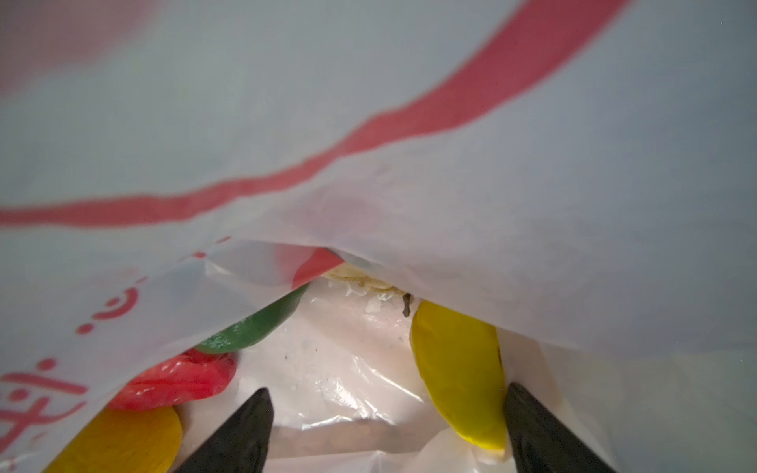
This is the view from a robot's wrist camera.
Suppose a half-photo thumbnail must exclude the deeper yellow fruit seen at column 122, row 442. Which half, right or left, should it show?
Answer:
right
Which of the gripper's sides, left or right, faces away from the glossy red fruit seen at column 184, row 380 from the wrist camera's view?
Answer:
right
